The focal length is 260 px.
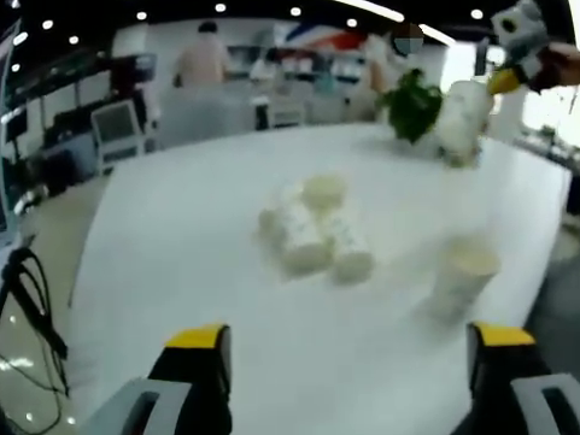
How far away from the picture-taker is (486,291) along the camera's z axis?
0.28 meters

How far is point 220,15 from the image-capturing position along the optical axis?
3522 millimetres

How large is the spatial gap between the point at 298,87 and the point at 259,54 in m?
1.84

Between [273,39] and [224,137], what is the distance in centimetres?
431.3

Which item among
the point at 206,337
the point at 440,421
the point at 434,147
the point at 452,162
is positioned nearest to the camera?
the point at 206,337

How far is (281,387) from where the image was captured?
20.5 cm

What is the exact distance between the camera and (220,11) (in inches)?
136.88

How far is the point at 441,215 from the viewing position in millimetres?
466

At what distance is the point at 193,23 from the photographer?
3374 millimetres

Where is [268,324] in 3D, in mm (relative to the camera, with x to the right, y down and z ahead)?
(-28, 120, 272)

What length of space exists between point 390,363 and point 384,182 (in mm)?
487

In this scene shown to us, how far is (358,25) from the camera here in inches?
173.84

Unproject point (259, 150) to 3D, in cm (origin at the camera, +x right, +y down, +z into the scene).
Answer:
(-11.2, -23.7, 88.8)

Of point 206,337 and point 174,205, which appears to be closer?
point 206,337

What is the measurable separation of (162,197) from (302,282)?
1.440 feet

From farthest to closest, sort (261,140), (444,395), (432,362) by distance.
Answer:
(261,140)
(432,362)
(444,395)

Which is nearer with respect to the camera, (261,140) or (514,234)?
(514,234)

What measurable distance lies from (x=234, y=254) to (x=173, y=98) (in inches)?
37.18

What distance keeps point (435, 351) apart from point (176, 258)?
1.248ft

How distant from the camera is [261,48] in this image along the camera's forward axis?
4193 mm

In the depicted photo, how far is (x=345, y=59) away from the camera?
15.452 ft

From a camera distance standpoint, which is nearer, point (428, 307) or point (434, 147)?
point (428, 307)

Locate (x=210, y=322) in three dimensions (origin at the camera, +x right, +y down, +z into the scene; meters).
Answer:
(-0.098, 0.121, 0.276)
